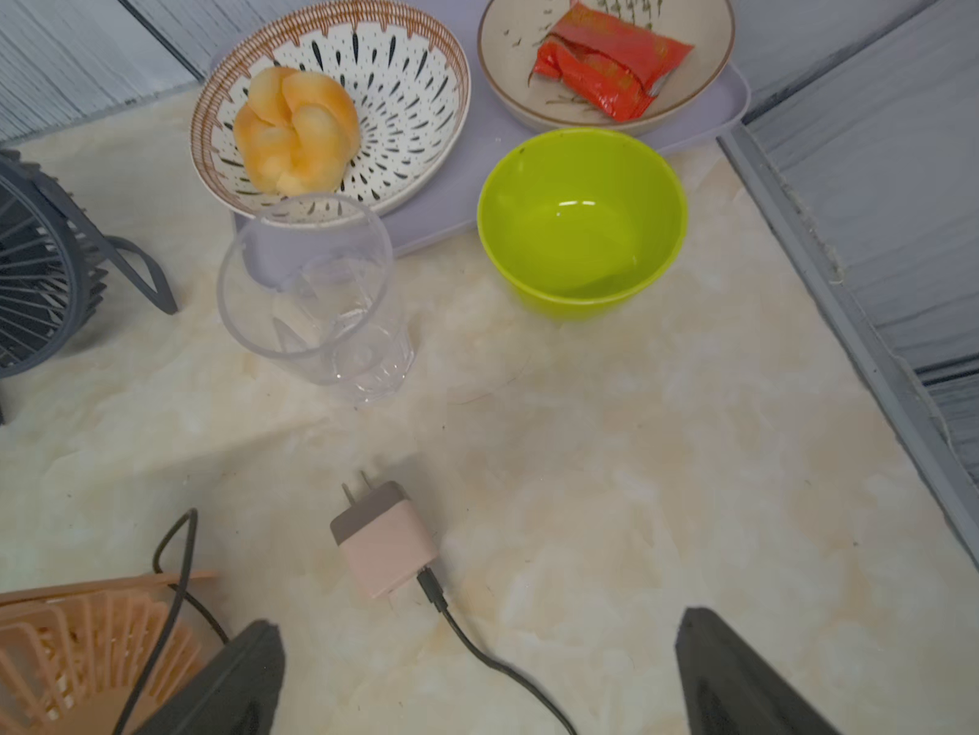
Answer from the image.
<question>left or right to line up w/ the green bowl near (580, 222)? Answer in JSON.</question>
<answer>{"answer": "right"}</answer>
<question>Find the left/right offset of the orange desk fan near (39, 656) relative to the tips of the gripper. Report lengths in millimetres. Answer in JSON. Count right as positive.</question>
<answer>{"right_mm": -135}</answer>
<question>Teleop check: in the wrist view, should I jog up or down to line up with the orange desk fan near (39, 656), and how far? Report lengths in millimetres. Answer in JSON. Count up as positive.</question>
<answer>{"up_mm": -40}</answer>
<question>How far forward along the gripper's pointing direction does the green bowl near (580, 222) sit relative to the gripper's fingertips? Report lengths in millimetres. Answer in JSON.</question>
<answer>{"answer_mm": 230}</answer>
